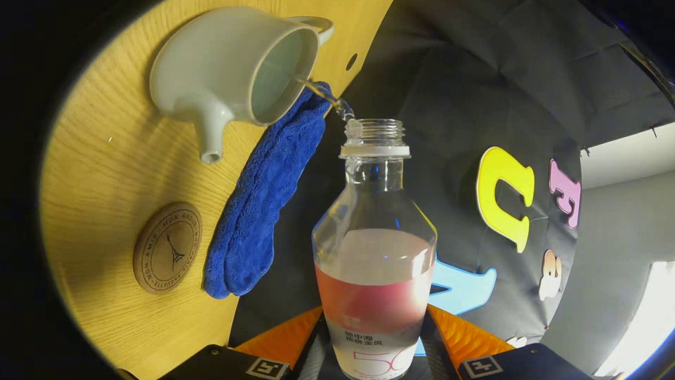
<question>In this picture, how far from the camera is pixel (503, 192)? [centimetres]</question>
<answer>58.7</answer>
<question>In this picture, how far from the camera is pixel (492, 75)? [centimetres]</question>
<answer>72.5</answer>
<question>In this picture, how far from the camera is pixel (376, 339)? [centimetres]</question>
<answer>8.0</answer>
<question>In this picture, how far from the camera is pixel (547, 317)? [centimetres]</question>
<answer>52.0</answer>
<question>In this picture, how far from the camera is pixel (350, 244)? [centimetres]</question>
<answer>8.1</answer>
